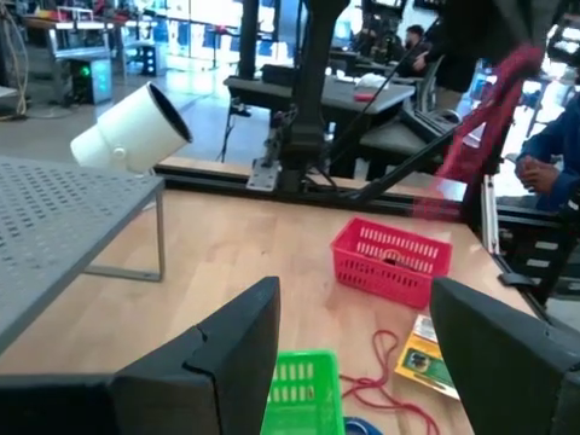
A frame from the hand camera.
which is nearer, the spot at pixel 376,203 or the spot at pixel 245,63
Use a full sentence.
From the camera's viewpoint, the closer of the spot at pixel 376,203 and the spot at pixel 245,63 is the spot at pixel 376,203.
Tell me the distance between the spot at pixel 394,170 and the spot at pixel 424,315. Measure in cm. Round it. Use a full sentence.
The distance of the spot at pixel 394,170 from the spot at pixel 424,315 is about 34 cm.
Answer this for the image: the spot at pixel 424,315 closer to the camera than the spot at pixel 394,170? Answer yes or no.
Yes
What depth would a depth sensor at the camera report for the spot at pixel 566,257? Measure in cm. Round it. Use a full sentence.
The camera is separated from the spot at pixel 566,257 by 76 cm.
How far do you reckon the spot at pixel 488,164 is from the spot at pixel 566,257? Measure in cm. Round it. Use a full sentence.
Taking depth into account, the spot at pixel 488,164 and the spot at pixel 566,257 are 27 cm apart.
